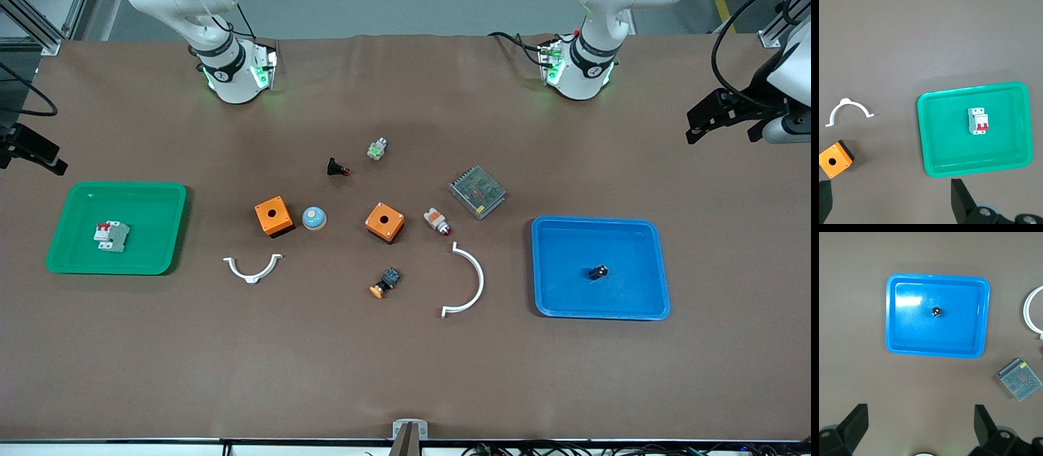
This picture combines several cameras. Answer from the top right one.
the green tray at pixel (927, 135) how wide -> 334 mm
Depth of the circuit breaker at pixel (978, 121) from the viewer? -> 568 mm
